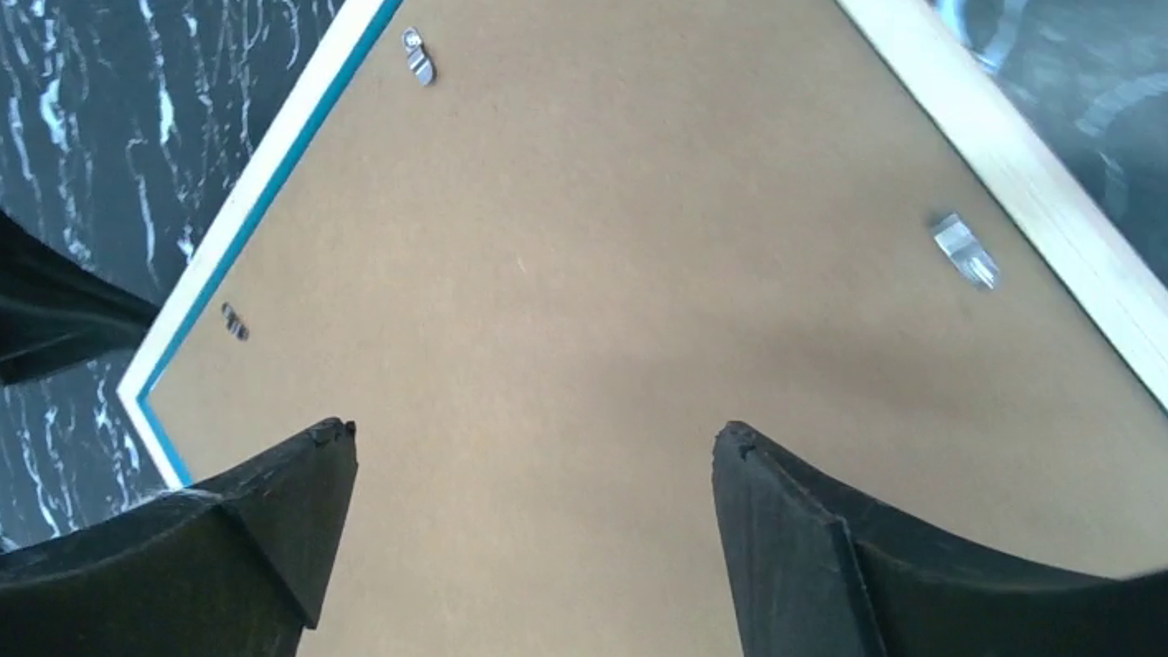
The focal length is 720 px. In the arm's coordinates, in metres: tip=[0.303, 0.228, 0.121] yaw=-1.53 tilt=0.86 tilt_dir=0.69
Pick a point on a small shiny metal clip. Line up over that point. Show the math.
Small shiny metal clip: pixel (959, 245)
Going straight down, the gripper lands at: (717, 346)
Error right in the picture ≈ 0.066 m
Error up in the picture ≈ 0.035 m
Picture right, in the arm's axes = (cos(yaw), sin(yaw)) = (cos(-1.53), sin(-1.53)) = (0.041, -0.999)
Picture up, in the arm's axes = (-sin(yaw), cos(yaw)) = (0.999, 0.041)
Move = error right * picture right + error up * picture up = 0.066 * (0.041, -0.999) + 0.035 * (0.999, 0.041) = (0.038, -0.064) m
Target = tip + move = (0.303, 0.228) + (0.038, -0.064) = (0.341, 0.164) m
Distance to move = sqrt(0.038^2 + (-0.064)^2) = 0.074 m
Lined up already (within 0.02 m)? 0.074 >= 0.02, so no
